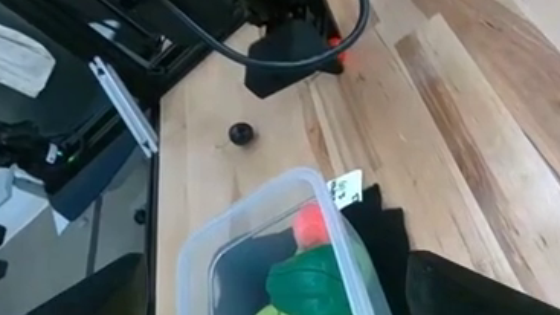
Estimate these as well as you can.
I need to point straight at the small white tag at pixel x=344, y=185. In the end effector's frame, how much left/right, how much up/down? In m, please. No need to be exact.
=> 0.07m to the right, 0.08m down
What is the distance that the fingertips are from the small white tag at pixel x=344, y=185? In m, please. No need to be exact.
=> approx. 0.29m
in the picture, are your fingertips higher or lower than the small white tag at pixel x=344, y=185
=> lower
